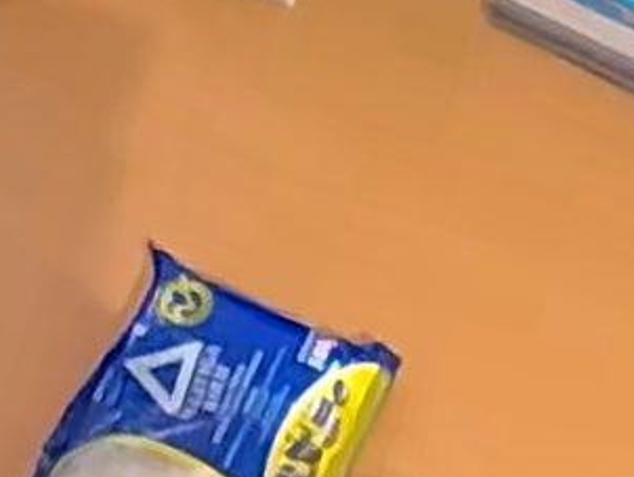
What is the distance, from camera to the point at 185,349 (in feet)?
2.541

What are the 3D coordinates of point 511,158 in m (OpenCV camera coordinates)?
(0.132, -0.054, 1.001)

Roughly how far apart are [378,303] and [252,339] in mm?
244

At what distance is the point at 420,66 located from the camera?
1.014 metres

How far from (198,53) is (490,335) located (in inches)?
10.80

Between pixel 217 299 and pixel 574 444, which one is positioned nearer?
pixel 217 299

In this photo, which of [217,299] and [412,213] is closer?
[217,299]

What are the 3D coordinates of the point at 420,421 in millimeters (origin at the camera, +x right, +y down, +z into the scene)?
(70, 123, 997)

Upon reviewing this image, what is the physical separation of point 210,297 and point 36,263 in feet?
0.666

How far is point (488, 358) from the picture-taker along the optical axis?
3.283 ft

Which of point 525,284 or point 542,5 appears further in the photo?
point 525,284

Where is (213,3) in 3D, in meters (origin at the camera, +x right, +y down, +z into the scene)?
(-0.071, -0.160, 0.988)

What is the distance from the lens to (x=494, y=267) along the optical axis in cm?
100.1

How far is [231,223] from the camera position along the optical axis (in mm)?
989

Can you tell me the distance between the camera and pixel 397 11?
3.335 ft

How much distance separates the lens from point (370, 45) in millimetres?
1011

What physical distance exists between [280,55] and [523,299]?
233mm

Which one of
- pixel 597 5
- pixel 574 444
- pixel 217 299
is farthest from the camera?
pixel 574 444

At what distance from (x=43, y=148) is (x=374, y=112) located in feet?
0.746

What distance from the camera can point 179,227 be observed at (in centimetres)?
98.2

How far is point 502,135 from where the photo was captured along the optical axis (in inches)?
39.46

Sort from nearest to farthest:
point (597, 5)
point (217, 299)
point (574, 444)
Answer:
point (217, 299) → point (597, 5) → point (574, 444)

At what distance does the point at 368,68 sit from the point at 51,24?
0.219m
